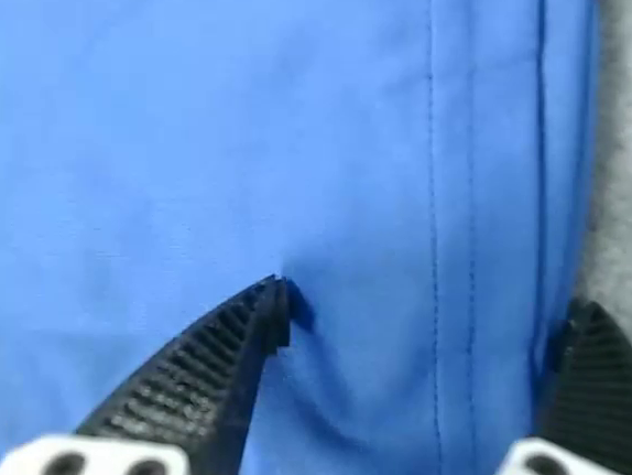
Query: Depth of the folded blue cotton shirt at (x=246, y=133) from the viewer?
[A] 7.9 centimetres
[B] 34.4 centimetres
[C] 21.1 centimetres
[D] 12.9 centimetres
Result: D
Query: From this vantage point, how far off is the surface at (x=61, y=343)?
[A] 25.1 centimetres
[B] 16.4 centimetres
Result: B
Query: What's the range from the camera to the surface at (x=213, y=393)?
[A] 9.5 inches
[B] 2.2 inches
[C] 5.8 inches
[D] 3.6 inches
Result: D
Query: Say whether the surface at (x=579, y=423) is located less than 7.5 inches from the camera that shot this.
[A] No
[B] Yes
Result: B
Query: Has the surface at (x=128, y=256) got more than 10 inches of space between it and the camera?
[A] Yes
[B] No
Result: B
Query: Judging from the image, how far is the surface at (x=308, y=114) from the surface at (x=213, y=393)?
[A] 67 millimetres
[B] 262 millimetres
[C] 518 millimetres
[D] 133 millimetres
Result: A
